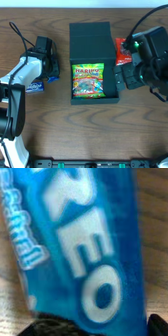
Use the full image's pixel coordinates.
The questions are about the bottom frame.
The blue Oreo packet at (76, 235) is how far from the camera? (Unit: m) 0.062
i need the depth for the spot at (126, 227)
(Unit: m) 0.064
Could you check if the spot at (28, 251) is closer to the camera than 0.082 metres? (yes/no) yes
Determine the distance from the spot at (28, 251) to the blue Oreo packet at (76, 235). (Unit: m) 0.016
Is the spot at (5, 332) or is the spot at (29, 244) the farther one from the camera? spot at (5, 332)
